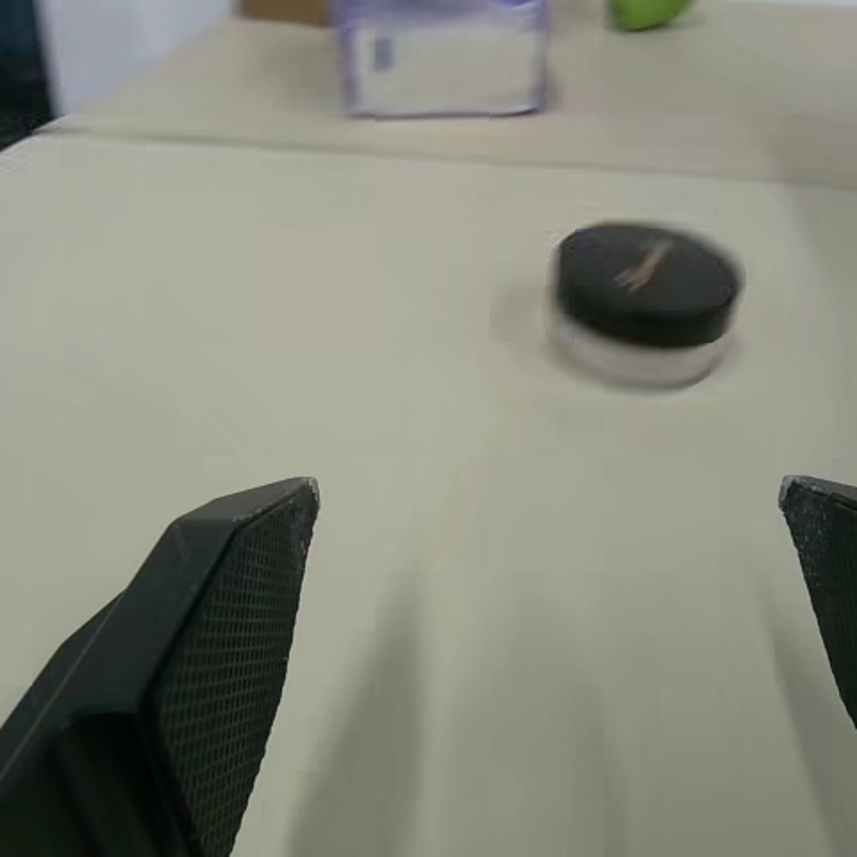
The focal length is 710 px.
Query: How much is the width of the compact?
Result: approximately 4.9 centimetres
